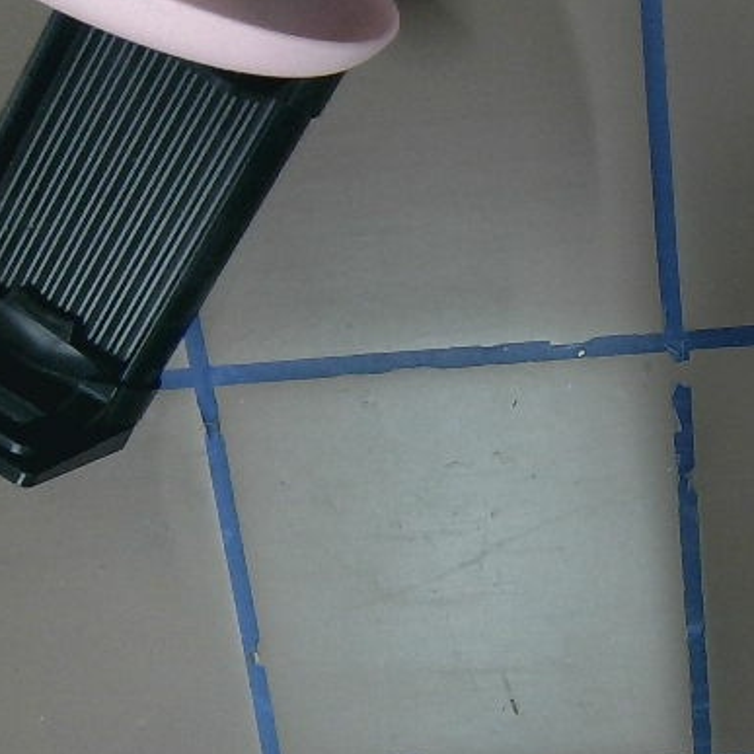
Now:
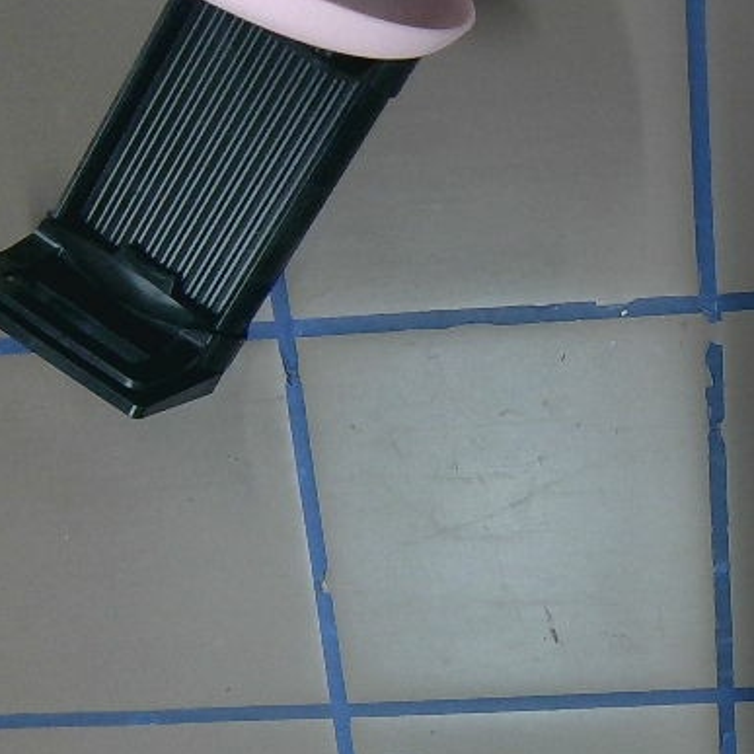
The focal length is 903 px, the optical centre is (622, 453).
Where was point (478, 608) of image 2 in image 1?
[428, 679]
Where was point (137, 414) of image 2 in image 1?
[27, 482]
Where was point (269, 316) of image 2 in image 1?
[185, 363]
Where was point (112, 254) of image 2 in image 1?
[1, 297]
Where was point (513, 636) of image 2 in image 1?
[467, 707]
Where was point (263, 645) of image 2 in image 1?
[191, 724]
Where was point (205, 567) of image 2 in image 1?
[122, 641]
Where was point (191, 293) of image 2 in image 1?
[94, 339]
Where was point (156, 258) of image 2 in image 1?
[53, 301]
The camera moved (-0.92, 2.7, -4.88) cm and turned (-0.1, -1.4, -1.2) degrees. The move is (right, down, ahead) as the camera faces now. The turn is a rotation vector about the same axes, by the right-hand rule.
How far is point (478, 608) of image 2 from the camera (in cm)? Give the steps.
In image 1: (428, 679)
Lens distortion: small
Corrected for the turn = (428, 679) rotated by (0.1, 1.4, 1.2) degrees = (446, 672)
Shift in y = 672 - 608 = 64 px
Pixels from centre = 672 - 453 = 219 px
Depth = (focal length * move down - pixels from centre * move ahead) / shift = (903 * 2.7 - 219 * (-4.88)) / 64 = (2438.1 - (-1068.72)) / 64 = 3506.82 / 64 = 54.8 cm
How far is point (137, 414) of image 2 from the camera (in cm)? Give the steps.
In image 1: (27, 482)
Lens distortion: small
Corrected for the turn = (27, 482) rotated by (0.1, 1.4, 1.2) degrees = (58, 468)
Shift in x = 58 - 137 = -79 px
Pixels from centre = 58 - 622 = -564 px
Depth = (focal length * move right - pixels from centre * move ahead) / shift = (903 * (-0.92) - (-564) * (-4.88)) / (-79) = (-830.76 - 2752.32) / (-79) = -3583.08 / (-79) = 45.4 cm
